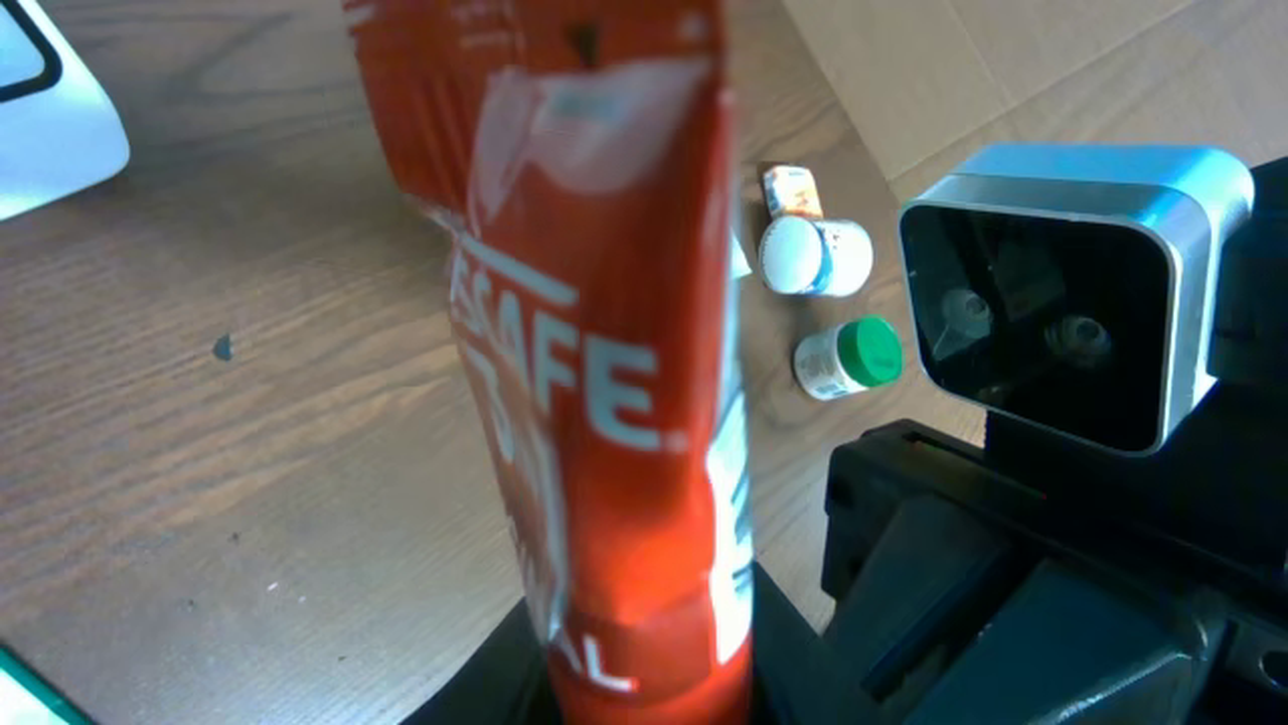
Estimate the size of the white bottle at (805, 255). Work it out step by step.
Physical span ≈ 11.1 cm
Endpoints: (759, 252), (871, 261)
Span in pixels = √((871 − 759)² + (261 − 252)²) = 112 px
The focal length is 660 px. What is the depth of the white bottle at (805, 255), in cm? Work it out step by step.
Depth = focal length × physical span ÷ span in pixels = 660 × 11.1 ÷ 112 = 65.4 cm
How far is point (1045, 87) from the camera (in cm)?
68.8
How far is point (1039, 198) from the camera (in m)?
0.097
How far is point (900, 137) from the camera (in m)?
0.814
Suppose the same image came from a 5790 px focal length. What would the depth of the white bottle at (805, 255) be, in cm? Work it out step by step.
Depth = focal length × physical span ÷ span in pixels = 5790 × 11.1 ÷ 112 = 573.8 cm
